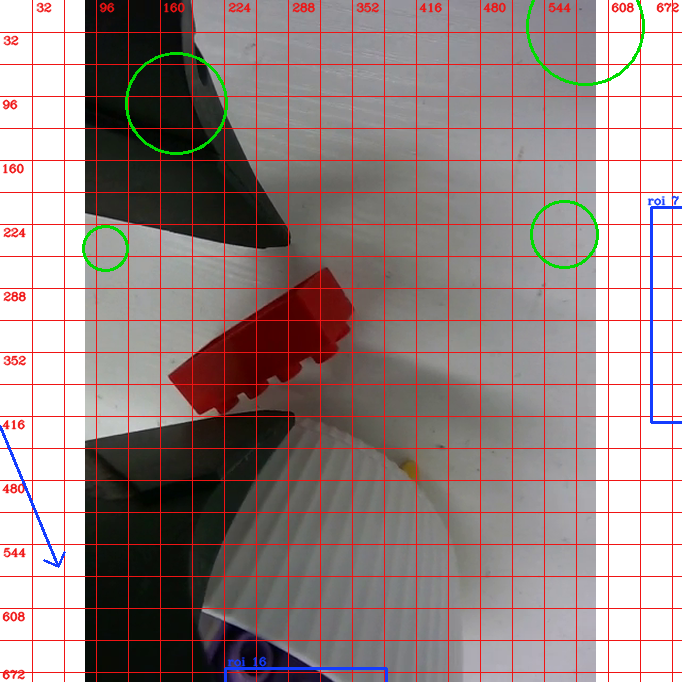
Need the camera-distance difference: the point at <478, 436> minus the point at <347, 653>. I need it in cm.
7.2 centimetres
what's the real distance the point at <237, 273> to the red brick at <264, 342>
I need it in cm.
4.1 centimetres
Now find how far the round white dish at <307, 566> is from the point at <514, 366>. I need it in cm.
9.5 centimetres
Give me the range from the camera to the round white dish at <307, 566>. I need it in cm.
10.2 centimetres
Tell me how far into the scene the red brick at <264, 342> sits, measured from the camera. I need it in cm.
13.6 centimetres
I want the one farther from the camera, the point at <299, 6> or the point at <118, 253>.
the point at <118, 253>
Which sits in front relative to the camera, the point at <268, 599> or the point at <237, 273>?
the point at <268, 599>
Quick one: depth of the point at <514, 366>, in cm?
14.7 centimetres
